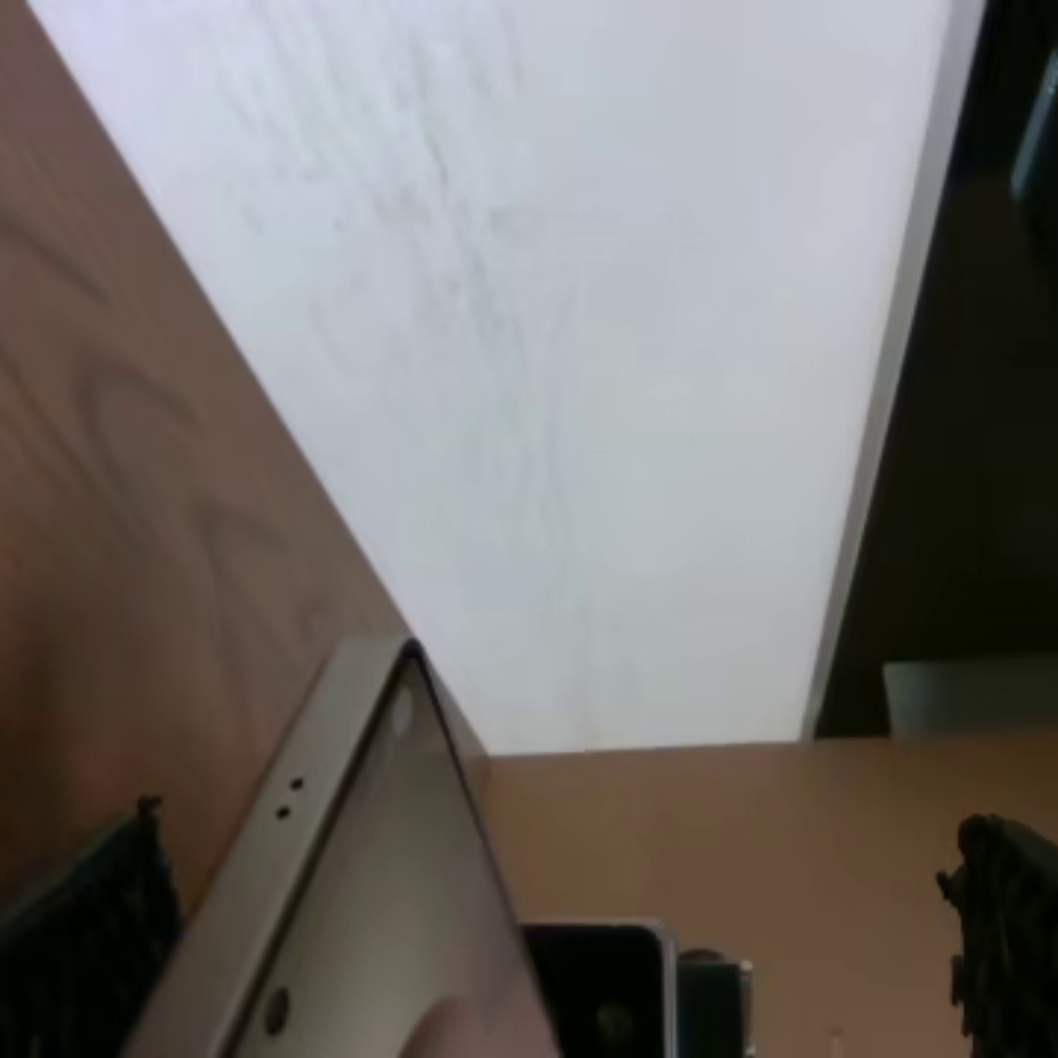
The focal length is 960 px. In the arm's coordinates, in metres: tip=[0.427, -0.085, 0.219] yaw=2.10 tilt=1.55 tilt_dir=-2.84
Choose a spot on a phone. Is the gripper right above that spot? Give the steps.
Phone: pixel (601, 959)
Where the gripper would land: (400, 877)
Error right in the image ≈ 0.131 m
Error up in the image ≈ 0.056 m (measured in the arm's xy plane; from this camera angle, the point appears below the landing spot)
Image right, in the arm's axes = (cos(yaw), sin(yaw)) = (cos(2.10), sin(2.10)) = (-0.505, 0.863)
Image up, in the arm's axes = (-sin(yaw), cos(yaw)) = (-0.863, -0.505)
Move = error right × image right + error up × image up = 0.131 × (-0.505, 0.863) + 0.056 × (-0.863, -0.505) = (-0.114, 0.085) m
New position = tip + move = (0.427, -0.085) + (-0.114, 0.085) = (0.313, 0.000) m
Length of the move = √((-0.114)² + 0.085²) = 0.142 m
Lined up (within 0.02 m)? 0.142 ≥ 0.02, so no
